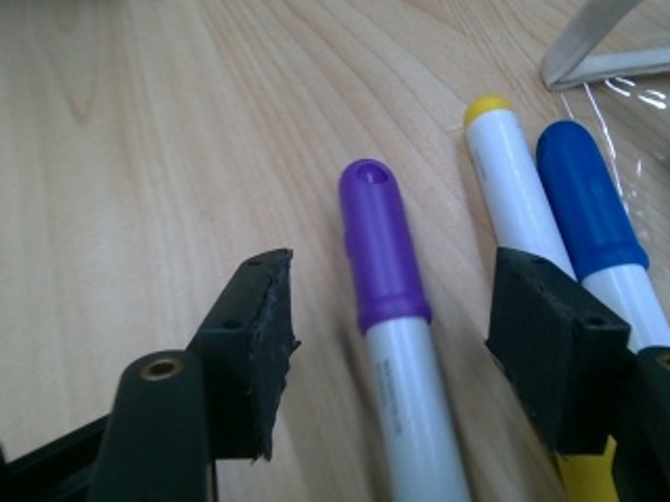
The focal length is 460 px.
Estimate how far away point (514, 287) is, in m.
0.08
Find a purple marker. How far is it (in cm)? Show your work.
Location: (394, 308)
Opposite edges: (370, 339), (427, 327)
Apparent size = sqrt((427 - 370)^2 + (339 - 327)^2) = 58 px
True size: about 1.3 cm
Distance from the camera = focal length * true size / apparent size = 460 * 1.3 / 58 = 10.3 cm
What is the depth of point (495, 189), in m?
0.12
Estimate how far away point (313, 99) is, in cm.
15.1
